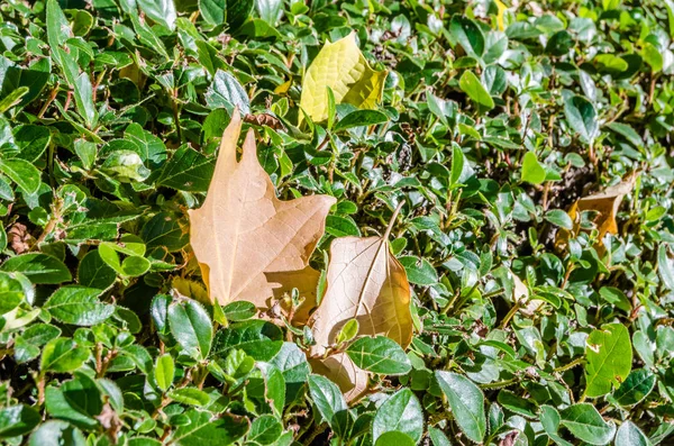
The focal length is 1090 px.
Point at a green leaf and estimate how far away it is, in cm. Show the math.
Pixel: (607, 358)
Opposite edges: (597, 396), (617, 324)
Size in the image = √((617 - 597)² + (396 - 324)²) = 75 px
Real size ≈ 5.2 cm
Distance = focal length × real size / size in the image = 1090 × 5.2 / 75 = 75.6 cm
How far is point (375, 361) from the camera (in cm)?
66.5
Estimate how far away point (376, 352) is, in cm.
66.8
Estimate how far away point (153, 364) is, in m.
0.615
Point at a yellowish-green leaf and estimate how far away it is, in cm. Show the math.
Pixel: (340, 79)
Opposite edges: (300, 100), (369, 65)
Size in the image = √((369 - 300)² + (100 - 65)²) = 77 px
Real size ≈ 5.9 cm
Distance = focal length × real size / size in the image = 1090 × 5.9 / 77 = 83.5 cm
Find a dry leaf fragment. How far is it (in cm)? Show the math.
Pixel: (251, 227)
Opposite edges: (237, 110), (257, 306)
Size in the image = √((257 - 237)² + (306 - 110)²) = 197 px
Real size ≈ 12.4 cm
Distance = focal length × real size / size in the image = 1090 × 12.4 / 197 = 68.6 cm
